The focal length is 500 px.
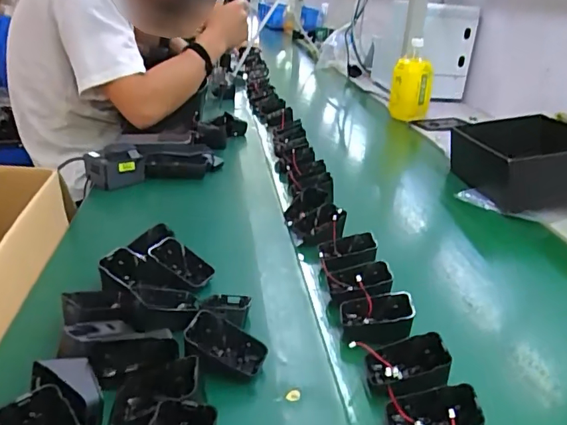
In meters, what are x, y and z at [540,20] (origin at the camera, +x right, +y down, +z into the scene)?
(0.682, -0.511, 1.337)

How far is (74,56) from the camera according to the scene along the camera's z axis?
104.1cm

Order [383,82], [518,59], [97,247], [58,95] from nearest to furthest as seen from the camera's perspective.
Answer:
[97,247], [58,95], [518,59], [383,82]

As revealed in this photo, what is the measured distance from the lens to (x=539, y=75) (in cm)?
146.5

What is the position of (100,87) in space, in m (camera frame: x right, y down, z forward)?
(-0.384, -0.261, 1.057)

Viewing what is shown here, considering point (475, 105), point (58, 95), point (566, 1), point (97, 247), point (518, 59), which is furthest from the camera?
point (475, 105)

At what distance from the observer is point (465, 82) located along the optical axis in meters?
1.614

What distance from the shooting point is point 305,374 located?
0.435 m

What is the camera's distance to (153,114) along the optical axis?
1095 mm

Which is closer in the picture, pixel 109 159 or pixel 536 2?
pixel 109 159

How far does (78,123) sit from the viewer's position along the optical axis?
1.168 meters

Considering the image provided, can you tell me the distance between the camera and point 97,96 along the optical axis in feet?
3.582

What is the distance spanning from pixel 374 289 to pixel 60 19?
2.915 ft

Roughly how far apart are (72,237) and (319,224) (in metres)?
0.367

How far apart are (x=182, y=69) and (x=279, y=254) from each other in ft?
2.030

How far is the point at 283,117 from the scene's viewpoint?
119.8 cm

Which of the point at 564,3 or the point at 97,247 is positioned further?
the point at 564,3

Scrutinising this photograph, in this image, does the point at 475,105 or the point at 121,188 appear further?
the point at 475,105

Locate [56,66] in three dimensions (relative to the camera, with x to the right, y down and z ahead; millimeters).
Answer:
(-481, -311, 1067)

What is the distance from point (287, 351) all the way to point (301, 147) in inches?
22.59

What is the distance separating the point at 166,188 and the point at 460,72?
1136 millimetres

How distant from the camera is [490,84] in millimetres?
1564

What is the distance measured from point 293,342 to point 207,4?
142.1 centimetres
